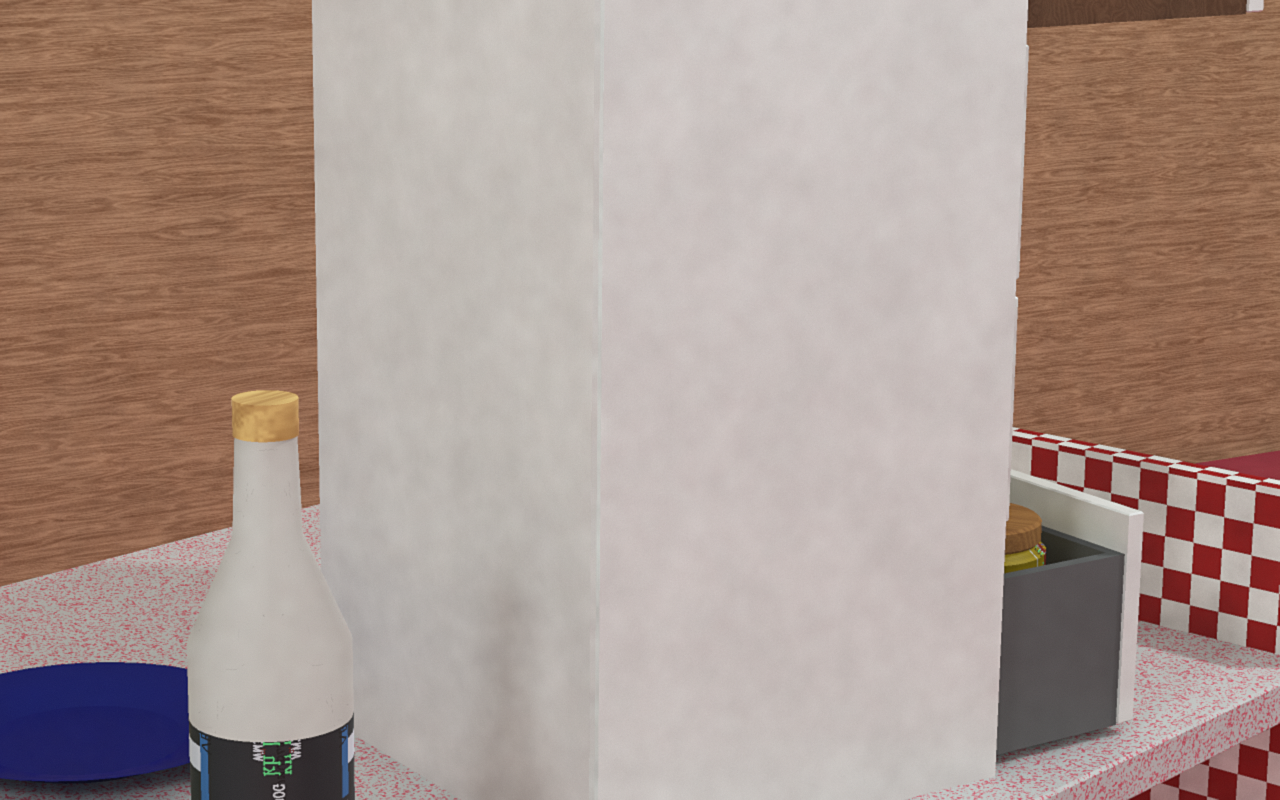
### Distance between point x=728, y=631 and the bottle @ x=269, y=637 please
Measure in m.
0.33 meters

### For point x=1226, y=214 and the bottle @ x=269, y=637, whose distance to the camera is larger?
point x=1226, y=214

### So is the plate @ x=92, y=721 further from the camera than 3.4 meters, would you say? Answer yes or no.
no

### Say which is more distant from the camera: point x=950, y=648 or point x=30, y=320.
point x=30, y=320

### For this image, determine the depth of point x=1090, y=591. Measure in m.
1.69 meters

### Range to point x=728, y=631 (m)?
1.52 meters

